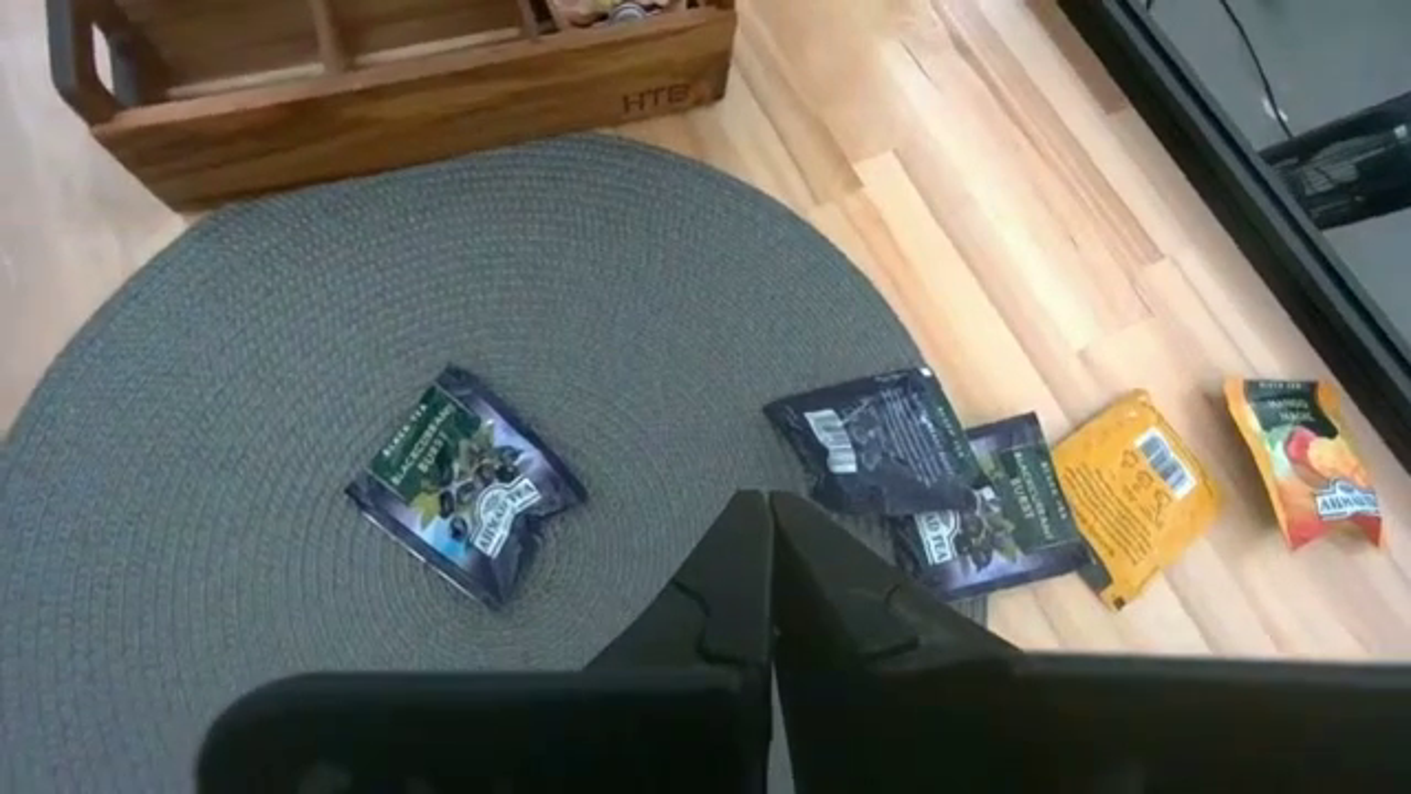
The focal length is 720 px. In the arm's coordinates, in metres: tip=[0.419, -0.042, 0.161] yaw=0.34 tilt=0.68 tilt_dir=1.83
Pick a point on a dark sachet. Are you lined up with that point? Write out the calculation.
Dark sachet: pixel (466, 486)
Where the gripper would land if lowered vertically: (697, 591)
Error right in the picture: about -0.086 m
Error up in the picture: about 0.036 m
Picture right, in the arm's axes = (cos(yaw), sin(yaw)) = (cos(0.34), sin(0.34)) = (0.943, 0.333)
Picture up, in the arm's axes = (-sin(yaw), cos(yaw)) = (-0.333, 0.943)
Move = error right * picture right + error up * picture up = -0.086 * (0.943, 0.333) + 0.036 * (-0.333, 0.943) = (-0.093, 0.005) m
New position = tip + move = (0.419, -0.042) + (-0.093, 0.005) = (0.326, -0.037) m
Distance to move = sqrt((-0.093)^2 + 0.005^2) = 0.093 m
Lined up (within 0.02 m)? 0.093 >= 0.02, so no
